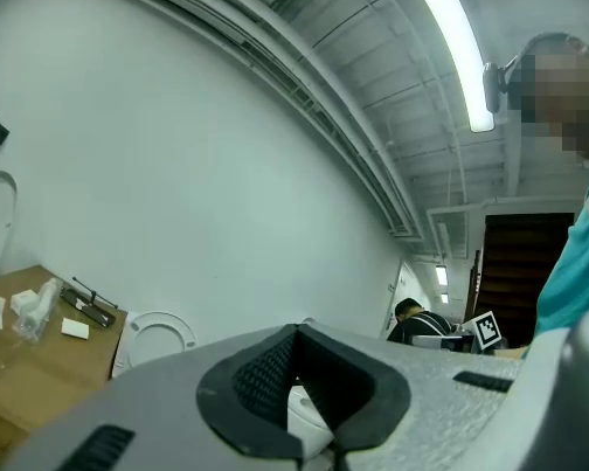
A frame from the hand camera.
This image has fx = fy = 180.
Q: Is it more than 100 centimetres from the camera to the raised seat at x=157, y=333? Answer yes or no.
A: No.
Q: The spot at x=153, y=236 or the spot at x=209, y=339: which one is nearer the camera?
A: The spot at x=153, y=236.
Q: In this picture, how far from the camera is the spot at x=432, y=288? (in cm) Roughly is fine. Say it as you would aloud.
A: Four hundred twenty-five centimetres.
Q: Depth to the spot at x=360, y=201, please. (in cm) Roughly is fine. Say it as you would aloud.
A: Two hundred seven centimetres.
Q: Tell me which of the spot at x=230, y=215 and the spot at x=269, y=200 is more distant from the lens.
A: The spot at x=269, y=200.
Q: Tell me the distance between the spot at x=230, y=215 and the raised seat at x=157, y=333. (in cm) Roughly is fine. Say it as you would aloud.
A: Seventy-nine centimetres.
